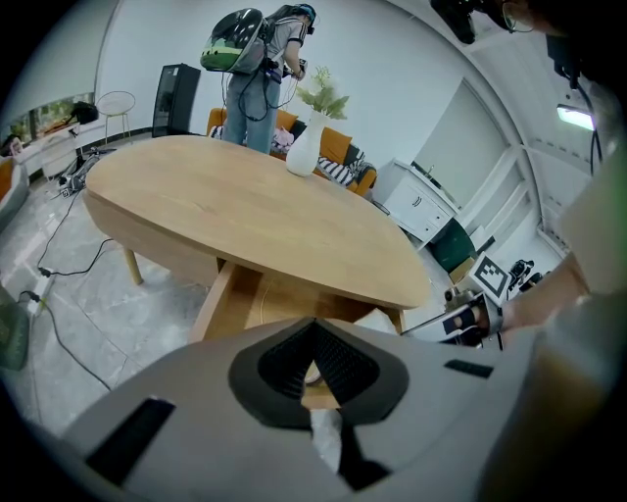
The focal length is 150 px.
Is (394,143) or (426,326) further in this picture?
(394,143)

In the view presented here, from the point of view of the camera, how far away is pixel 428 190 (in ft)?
4.545

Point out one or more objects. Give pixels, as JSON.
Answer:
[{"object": "plant", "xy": [323, 99]}, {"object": "backpack", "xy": [235, 43]}]

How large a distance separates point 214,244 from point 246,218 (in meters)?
0.073

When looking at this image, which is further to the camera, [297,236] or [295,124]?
[295,124]

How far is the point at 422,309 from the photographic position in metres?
1.037

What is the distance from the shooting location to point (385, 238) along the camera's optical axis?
39.5 cm

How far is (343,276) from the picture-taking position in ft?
0.719

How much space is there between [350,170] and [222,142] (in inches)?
53.77

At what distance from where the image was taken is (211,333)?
0.498 ft

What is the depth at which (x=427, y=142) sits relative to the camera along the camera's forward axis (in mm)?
1471

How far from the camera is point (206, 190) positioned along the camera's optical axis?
0.221 m

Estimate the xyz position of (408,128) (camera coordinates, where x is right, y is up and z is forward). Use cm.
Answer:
(117.9, 148.4, 134.7)

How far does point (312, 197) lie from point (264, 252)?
0.787 ft

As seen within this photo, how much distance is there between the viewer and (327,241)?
0.868ft

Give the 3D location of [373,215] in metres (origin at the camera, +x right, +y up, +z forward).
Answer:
(0.214, 0.117, 0.494)

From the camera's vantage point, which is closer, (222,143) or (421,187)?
(222,143)

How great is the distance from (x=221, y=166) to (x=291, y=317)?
381 millimetres
